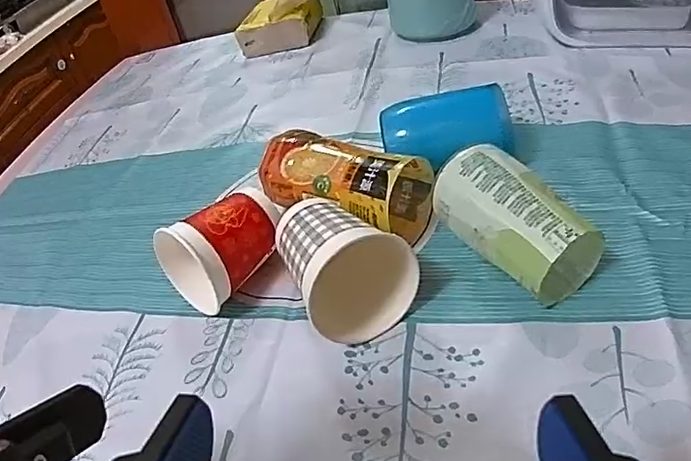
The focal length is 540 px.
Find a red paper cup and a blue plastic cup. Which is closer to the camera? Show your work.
Red paper cup: pixel (216, 250), depth ≈ 34.3 cm
Blue plastic cup: pixel (449, 126), depth ≈ 40.1 cm
Comparison: 34.3 < 40.1
Answer: red paper cup
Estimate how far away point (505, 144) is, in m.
0.40
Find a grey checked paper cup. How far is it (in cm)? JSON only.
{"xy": [343, 263], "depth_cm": 30.2}
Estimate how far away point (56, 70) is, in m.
1.51
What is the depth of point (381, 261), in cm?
31.5
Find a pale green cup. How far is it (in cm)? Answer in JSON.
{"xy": [520, 223], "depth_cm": 30.6}
